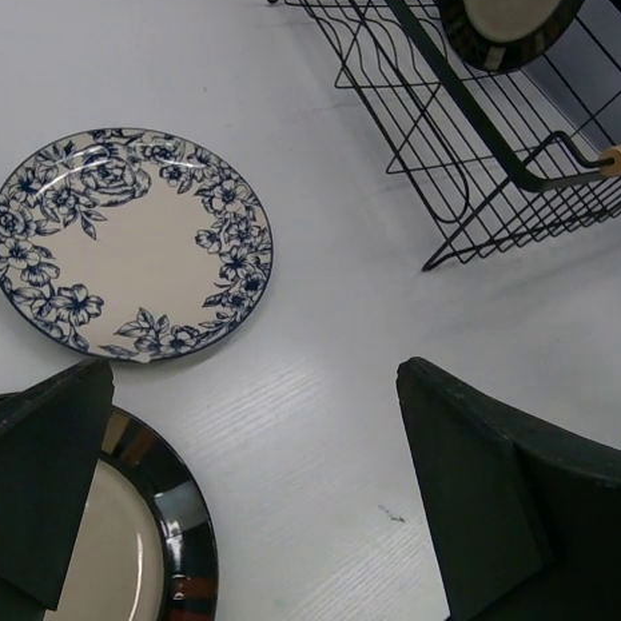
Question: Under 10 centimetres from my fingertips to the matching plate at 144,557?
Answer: no

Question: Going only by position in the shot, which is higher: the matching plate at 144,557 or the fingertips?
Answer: the fingertips

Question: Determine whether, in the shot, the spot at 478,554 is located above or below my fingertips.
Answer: below

